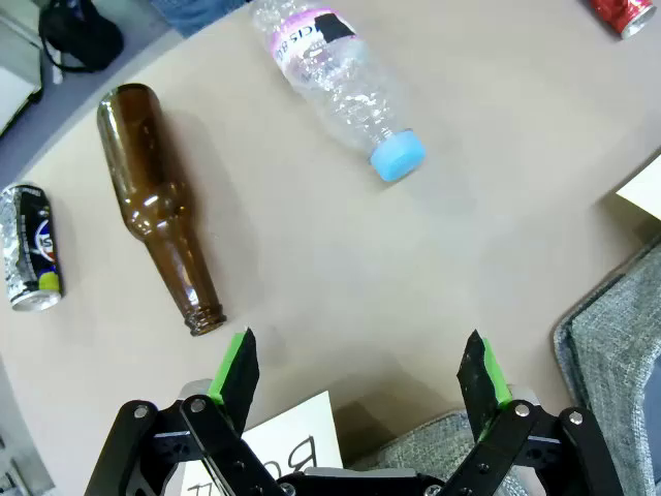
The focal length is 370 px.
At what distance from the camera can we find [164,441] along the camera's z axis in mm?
90

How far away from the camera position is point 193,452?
0.309 feet

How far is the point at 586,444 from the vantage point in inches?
2.88

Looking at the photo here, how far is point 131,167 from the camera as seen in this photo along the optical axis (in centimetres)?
19.2

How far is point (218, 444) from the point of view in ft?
0.266

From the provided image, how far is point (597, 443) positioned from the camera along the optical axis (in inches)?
2.84
